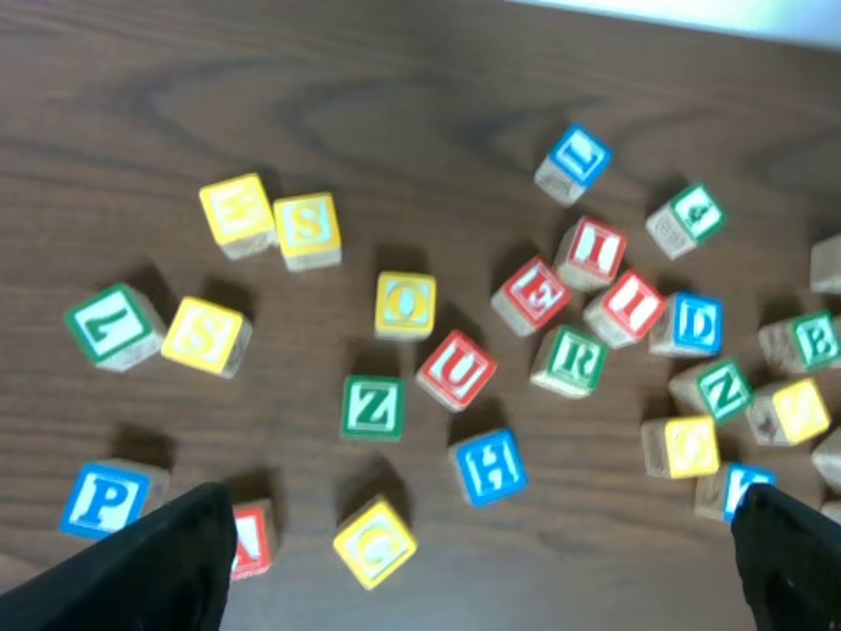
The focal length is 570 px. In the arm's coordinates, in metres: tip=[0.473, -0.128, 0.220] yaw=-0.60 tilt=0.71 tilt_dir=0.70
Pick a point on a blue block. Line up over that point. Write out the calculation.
Blue block: at (489, 463)
Going straight down, the gripper lands at: (385, 468)
Error right in the image ≈ 0.050 m
Error up in the image ≈ 0.003 m
Image right, in the arm's axes = (cos(yaw), sin(yaw)) = (cos(-0.60), sin(-0.60)) = (0.825, -0.565)
Image up, in the arm's axes = (-sin(yaw), cos(yaw)) = (0.565, 0.825)
Move = error right × image right + error up × image up = 0.050 × (0.825, -0.565) + 0.003 × (0.565, 0.825) = (0.043, -0.026) m
Target = tip + move = (0.473, -0.128) + (0.043, -0.026) = (0.516, -0.154) m
Length of the move = √(0.043² + (-0.026)²) = 0.050 m
Already lined up (within 0.02 m)? 0.050 ≥ 0.02, so no
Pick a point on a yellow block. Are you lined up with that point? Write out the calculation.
Yellow block: at (205, 326)
Going straight down, the gripper lands at: (385, 468)
Error right in the image ≈ -0.091 m
Error up in the image ≈ 0.066 m
Image right, in the arm's axes = (cos(yaw), sin(yaw)) = (cos(-0.60), sin(-0.60)) = (0.825, -0.565)
Image up, in the arm's axes = (-sin(yaw), cos(yaw)) = (0.565, 0.825)
Move = error right × image right + error up × image up = -0.091 × (0.825, -0.565) + 0.066 × (0.565, 0.825) = (-0.038, 0.106) m
Target = tip + move = (0.473, -0.128) + (-0.038, 0.106) = (0.435, -0.022) m
Length of the move = √((-0.038)² + 0.106²) = 0.113 m
Lined up (within 0.02 m)? 0.113 ≥ 0.02, so no
